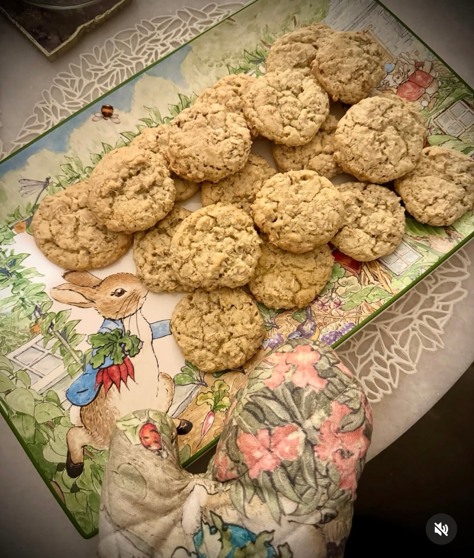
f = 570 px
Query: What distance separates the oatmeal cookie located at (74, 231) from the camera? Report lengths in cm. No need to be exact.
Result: Roughly 42 cm from the viewpoint.
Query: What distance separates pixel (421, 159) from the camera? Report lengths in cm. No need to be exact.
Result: Roughly 43 cm from the viewpoint.
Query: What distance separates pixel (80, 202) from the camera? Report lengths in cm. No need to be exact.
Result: Roughly 42 cm from the viewpoint.
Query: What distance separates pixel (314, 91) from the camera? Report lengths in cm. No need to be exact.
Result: Roughly 42 cm from the viewpoint.
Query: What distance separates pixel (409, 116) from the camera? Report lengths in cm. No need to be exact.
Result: Roughly 42 cm from the viewpoint.
